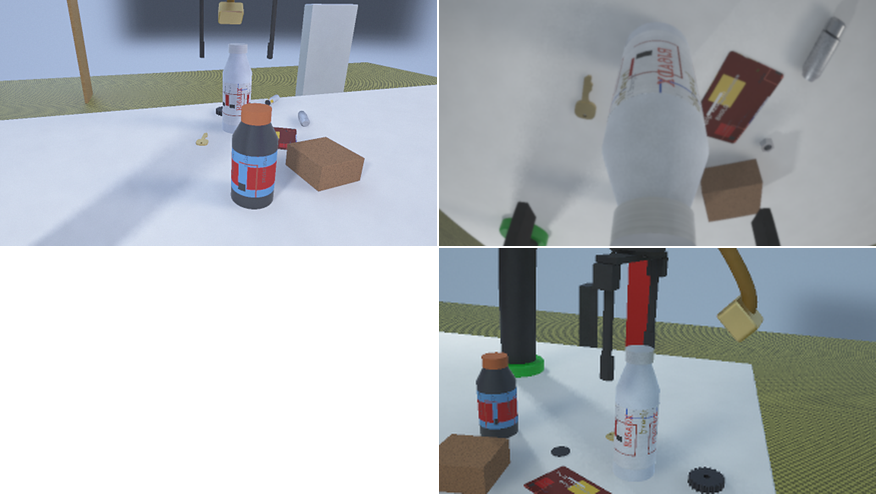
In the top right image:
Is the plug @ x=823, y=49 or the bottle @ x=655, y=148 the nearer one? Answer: That would be the bottle.
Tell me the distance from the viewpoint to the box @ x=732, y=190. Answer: Around 25.4 centimeters.
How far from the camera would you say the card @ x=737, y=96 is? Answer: Looks like 21.7 centimeters.
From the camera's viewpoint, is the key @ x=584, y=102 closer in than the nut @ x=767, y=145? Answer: Yes
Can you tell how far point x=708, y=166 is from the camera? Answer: 27.9 centimeters, roughly.
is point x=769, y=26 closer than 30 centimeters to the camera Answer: Yes
